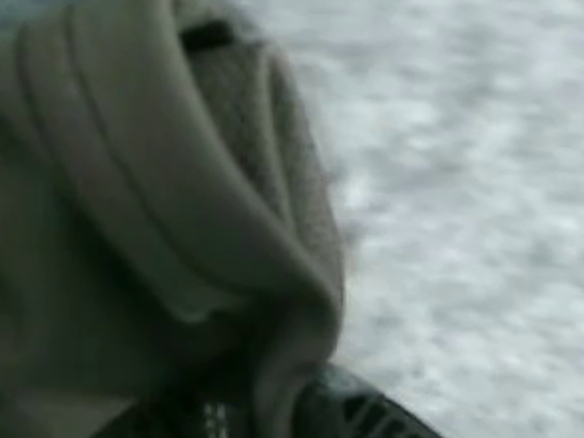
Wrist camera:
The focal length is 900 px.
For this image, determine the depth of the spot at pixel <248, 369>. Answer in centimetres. ~13.2 centimetres
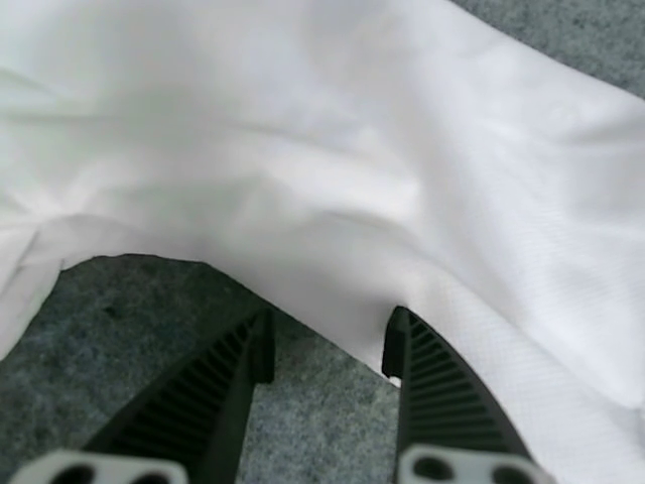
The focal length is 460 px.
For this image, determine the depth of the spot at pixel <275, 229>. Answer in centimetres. ~14.8 centimetres
